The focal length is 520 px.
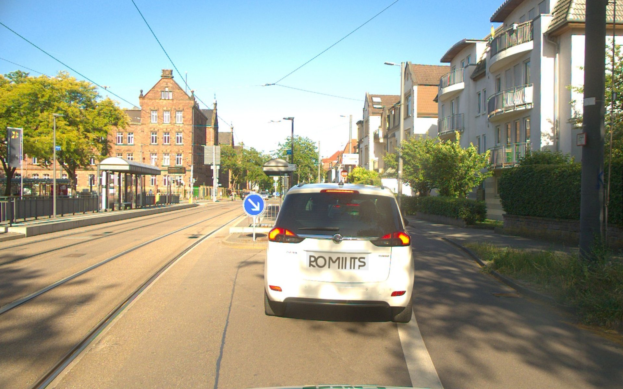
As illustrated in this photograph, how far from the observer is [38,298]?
772 centimetres

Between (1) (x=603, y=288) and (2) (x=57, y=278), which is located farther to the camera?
(2) (x=57, y=278)

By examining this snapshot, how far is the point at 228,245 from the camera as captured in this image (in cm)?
1465

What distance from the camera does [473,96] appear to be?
113 feet

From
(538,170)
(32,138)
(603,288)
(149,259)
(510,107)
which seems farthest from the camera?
(32,138)

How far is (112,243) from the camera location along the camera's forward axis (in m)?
15.4

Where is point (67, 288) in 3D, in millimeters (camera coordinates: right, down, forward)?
(-3934, 1460, 8254)

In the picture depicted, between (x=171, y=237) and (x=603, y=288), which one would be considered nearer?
(x=603, y=288)

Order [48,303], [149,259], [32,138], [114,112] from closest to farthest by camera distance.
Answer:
[48,303], [149,259], [32,138], [114,112]

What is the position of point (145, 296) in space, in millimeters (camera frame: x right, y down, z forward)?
(-2536, 1488, 7760)

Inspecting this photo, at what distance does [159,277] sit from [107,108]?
50694 mm

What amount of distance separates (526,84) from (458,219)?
7.87 m

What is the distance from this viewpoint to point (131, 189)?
3761 centimetres

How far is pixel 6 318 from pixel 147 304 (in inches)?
65.3

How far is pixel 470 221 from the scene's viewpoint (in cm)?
2350

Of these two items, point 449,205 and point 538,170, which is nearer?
point 538,170

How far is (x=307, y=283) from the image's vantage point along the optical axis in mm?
5767

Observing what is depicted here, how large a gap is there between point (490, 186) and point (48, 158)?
139ft

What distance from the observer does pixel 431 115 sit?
4988 cm

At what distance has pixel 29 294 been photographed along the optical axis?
7832 mm

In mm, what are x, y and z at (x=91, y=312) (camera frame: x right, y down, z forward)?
(-2845, 1466, 6629)

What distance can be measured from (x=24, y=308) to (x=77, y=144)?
48.0 metres

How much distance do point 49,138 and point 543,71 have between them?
1741 inches
